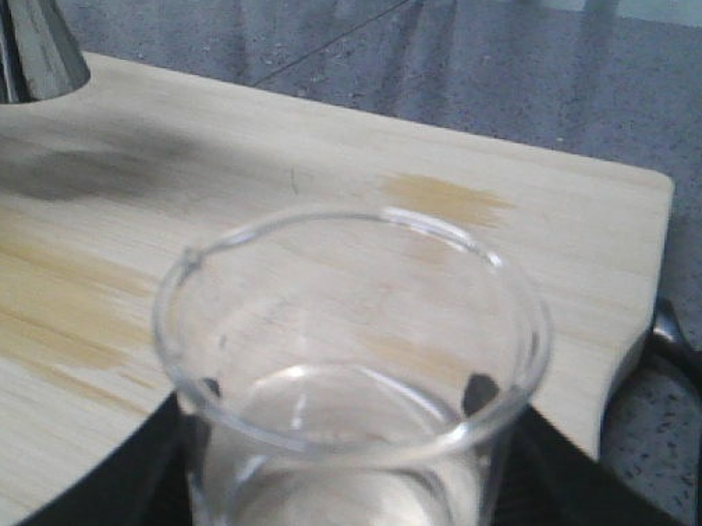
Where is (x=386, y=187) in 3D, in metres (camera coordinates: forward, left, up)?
(0.242, -0.013, 0.027)

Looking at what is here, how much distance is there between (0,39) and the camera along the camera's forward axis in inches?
8.00

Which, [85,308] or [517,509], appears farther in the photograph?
[85,308]

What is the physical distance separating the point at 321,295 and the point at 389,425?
46 millimetres

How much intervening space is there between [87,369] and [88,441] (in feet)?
0.074

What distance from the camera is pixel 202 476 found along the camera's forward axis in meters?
0.104

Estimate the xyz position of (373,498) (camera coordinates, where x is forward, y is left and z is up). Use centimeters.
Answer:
(12.8, -0.4, -4.4)

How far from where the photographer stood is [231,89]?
318mm

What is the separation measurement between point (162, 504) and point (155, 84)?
26.8cm

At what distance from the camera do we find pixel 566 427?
14.8 cm

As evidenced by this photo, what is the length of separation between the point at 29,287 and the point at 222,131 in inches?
4.58

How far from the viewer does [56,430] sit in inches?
5.56

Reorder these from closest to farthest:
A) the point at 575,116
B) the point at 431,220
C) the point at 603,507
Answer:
the point at 603,507, the point at 431,220, the point at 575,116

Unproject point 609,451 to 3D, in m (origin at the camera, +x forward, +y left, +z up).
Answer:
(0.167, -0.062, -0.045)

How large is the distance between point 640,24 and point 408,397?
473 millimetres

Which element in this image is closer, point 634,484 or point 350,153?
point 634,484

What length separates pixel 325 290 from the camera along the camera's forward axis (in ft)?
0.603

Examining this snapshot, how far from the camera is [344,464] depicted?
102 millimetres

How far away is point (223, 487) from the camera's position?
0.373ft

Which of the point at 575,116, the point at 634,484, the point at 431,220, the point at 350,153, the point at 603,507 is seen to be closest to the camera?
the point at 603,507

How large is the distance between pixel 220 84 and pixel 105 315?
179 millimetres

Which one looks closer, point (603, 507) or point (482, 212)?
point (603, 507)

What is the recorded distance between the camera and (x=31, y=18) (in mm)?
206
